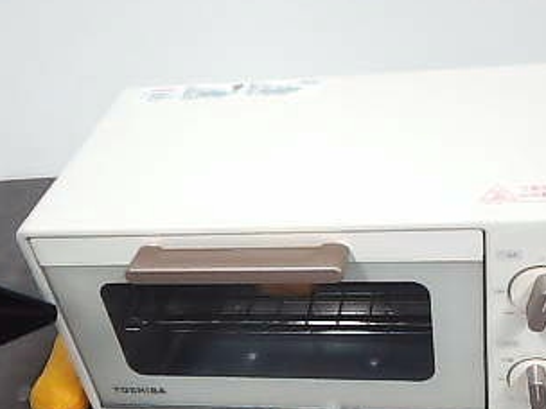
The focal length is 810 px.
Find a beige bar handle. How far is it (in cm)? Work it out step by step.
Position in the image: (259, 266)
Endpoints: (129, 266), (345, 262)
Apparent size = √((345 − 129)² + (266 − 262)²) = 216 px
Physical size ≈ 13.4 cm
Depth = focal length × physical size ÷ apparent size = 810 × 13.4 ÷ 216 = 50.2 cm
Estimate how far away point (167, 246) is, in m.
0.51
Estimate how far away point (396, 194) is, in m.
0.49
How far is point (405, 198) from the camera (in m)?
0.49
